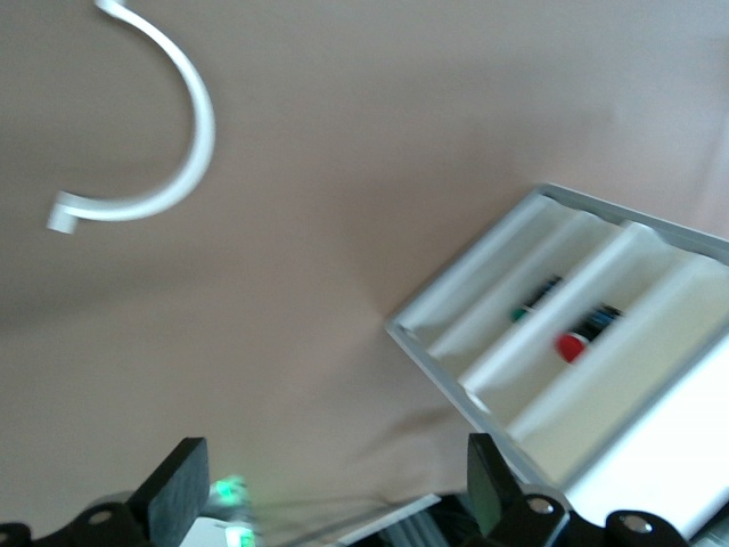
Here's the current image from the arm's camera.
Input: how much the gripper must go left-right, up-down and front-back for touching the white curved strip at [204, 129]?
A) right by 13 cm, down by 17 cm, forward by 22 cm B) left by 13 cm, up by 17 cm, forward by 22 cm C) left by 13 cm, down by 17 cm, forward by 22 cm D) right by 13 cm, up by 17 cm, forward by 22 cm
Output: B) left by 13 cm, up by 17 cm, forward by 22 cm
